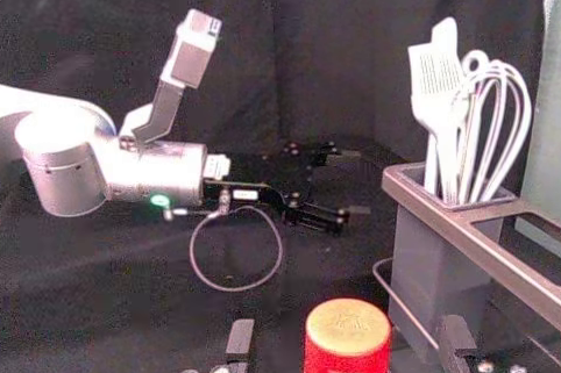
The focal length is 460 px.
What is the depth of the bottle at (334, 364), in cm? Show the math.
Physical size ≈ 2.7 cm
Edges: (304, 363), (387, 367)
Size in pixels = √((387 - 304)² + (367 - 363)²) = 83 px
Depth = focal length × physical size / size in pixels = 460 × 2.7 / 83 = 15.0 cm
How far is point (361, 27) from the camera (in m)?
0.844
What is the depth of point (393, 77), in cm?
89.5
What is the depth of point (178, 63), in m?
0.315
